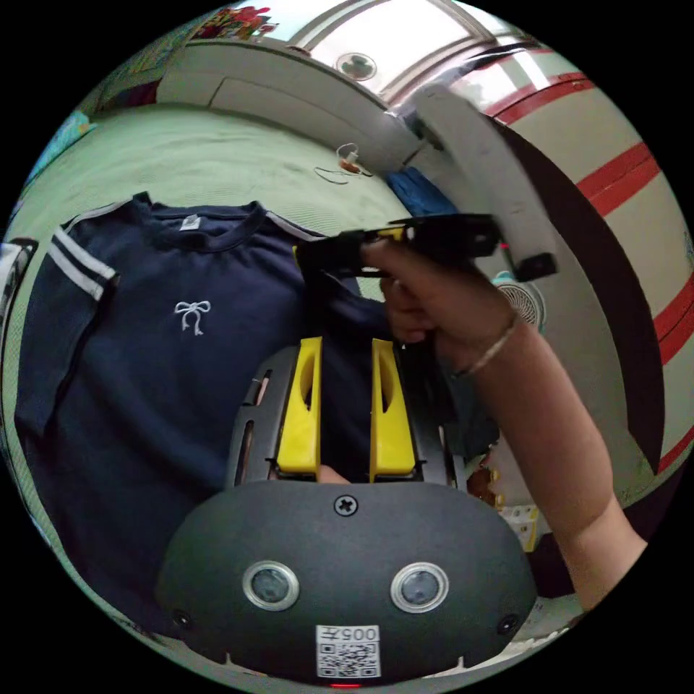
The estimated depth of the surface at (418, 444) from the camera is 69 mm.
The depth of the surface at (206, 246) is 190 mm.
The camera is separated from the surface at (409, 449) by 68 mm.
The surface at (219, 404) has a depth from the camera of 161 mm.
Checking the surface at (204, 285) against the surface at (525, 298), the one with less depth is the surface at (204, 285).
The surface at (214, 486) sits 130 mm from the camera.
